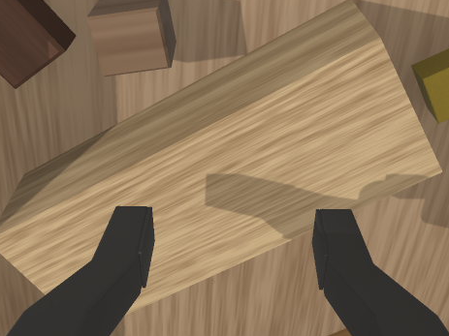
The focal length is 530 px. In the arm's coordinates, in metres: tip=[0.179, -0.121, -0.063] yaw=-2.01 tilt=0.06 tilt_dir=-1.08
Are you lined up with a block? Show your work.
Block: at (230, 161)
Going straight down, the gripper lands at: (232, 176)
Error right in the picture ~ 0.000 m
Error up in the picture ~ 0.005 m
Picture right, in the arm's axes = (cos(yaw), sin(yaw)) = (cos(-2.01), sin(-2.01)) = (-0.425, -0.905)
Picture up, in the arm's axes = (-sin(yaw), cos(yaw)) = (0.905, -0.425)
Move = error right * picture right + error up * picture up = 0.000 * (-0.425, -0.905) + 0.005 * (0.905, -0.425) = (0.005, -0.002) m
New position = tip + move = (0.179, -0.121) + (0.005, -0.002) = (0.184, -0.123) m
Distance to move = sqrt(0.005**2 + (-0.002)**2) = 0.005 m
Lined up (within 0.02 m)? 0.005 < 0.02, so yes
